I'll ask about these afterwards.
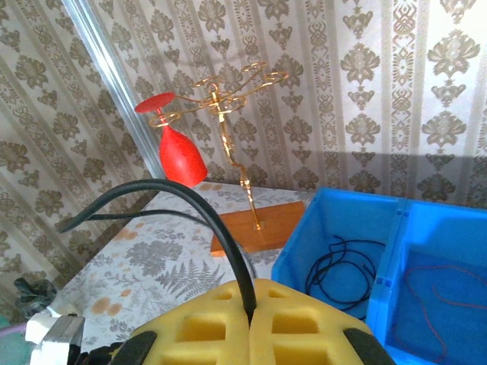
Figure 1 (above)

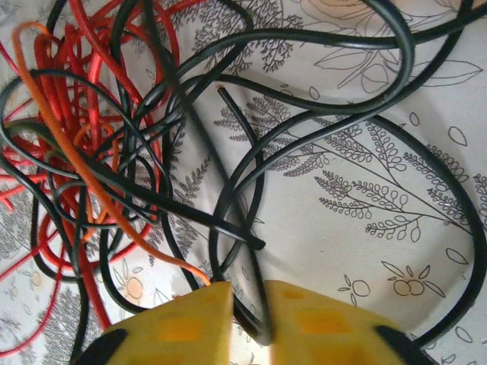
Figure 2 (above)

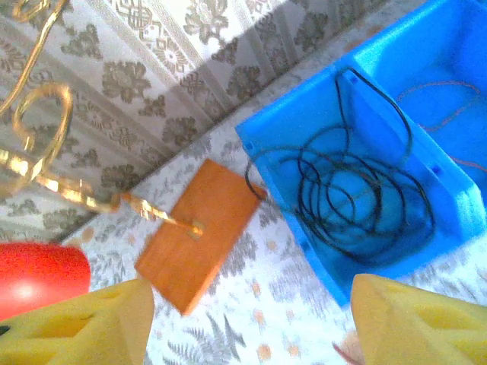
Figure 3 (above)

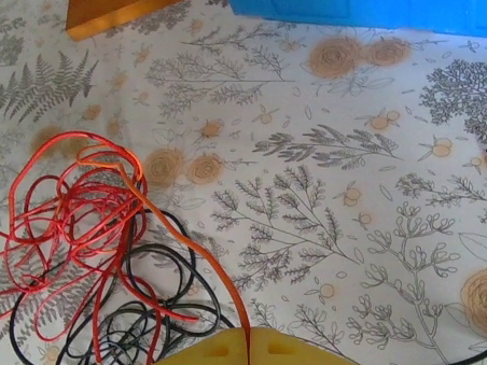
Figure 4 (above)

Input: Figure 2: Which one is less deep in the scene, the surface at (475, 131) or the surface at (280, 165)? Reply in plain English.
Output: The surface at (475, 131) is nearer the lens.
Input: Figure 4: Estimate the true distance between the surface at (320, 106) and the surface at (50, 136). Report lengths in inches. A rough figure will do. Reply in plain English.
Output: They're about 11 inches apart.
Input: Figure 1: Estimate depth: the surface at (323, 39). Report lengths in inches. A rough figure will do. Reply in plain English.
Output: That's 21 inches.
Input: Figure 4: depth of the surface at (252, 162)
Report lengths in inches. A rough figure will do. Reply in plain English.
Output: Roughly 13 inches.
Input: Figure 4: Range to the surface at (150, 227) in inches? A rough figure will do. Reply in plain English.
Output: 13 inches from the camera.
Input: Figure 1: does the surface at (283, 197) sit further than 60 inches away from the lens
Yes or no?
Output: No.
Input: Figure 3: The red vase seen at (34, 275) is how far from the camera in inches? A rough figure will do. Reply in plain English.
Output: Close to 10 inches.
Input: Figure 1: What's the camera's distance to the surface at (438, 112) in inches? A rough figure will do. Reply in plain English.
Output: About 21 inches.
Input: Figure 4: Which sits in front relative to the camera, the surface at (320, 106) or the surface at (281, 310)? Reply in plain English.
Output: The surface at (281, 310) is closest.
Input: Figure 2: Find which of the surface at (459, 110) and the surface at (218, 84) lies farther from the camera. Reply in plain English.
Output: It would be the surface at (218, 84).
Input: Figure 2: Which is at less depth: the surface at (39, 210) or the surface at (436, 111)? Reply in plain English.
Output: The surface at (436, 111) is in front.
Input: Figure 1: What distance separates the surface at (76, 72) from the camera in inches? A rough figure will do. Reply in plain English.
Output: Around 30 inches.
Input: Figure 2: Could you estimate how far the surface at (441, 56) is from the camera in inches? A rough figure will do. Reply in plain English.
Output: Roughly 4 inches from the viewpoint.
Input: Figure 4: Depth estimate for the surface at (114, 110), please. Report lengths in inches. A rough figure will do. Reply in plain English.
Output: I'd say 16 inches.
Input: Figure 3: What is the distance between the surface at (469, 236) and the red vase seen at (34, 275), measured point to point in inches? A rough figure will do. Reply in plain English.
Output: Straight line: 16 inches.
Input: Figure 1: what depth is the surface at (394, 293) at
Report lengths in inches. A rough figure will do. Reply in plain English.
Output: I'd say 16 inches.
